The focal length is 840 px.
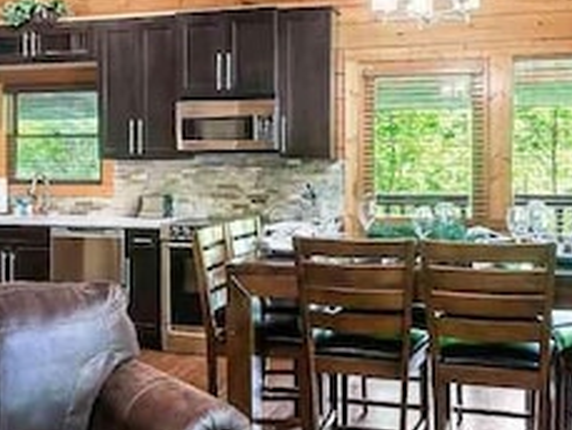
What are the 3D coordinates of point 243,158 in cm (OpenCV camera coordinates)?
(-32, -42, 613)

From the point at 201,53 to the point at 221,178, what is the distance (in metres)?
0.95

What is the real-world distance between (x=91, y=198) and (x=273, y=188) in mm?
1503

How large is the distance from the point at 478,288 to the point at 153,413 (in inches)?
47.7

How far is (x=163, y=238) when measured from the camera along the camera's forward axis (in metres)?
5.69

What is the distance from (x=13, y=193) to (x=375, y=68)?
3.08 m

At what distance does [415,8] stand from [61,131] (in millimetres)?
3801

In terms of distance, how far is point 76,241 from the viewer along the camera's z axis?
19.2 feet

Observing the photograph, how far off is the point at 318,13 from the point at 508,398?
108 inches

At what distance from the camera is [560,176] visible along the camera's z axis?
5674mm

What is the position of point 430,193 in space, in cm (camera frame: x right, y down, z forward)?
(99, -15, 587)

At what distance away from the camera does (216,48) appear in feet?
19.0

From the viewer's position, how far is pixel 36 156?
6676 mm

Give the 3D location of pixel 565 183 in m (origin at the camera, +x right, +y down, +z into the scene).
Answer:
(1.84, -0.21, 5.67)

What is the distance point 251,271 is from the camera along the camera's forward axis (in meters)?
3.37

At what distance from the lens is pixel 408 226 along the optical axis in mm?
4015

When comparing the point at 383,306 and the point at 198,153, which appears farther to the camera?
the point at 198,153

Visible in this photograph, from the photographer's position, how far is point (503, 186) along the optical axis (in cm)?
571

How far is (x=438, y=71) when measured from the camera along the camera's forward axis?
5.78m
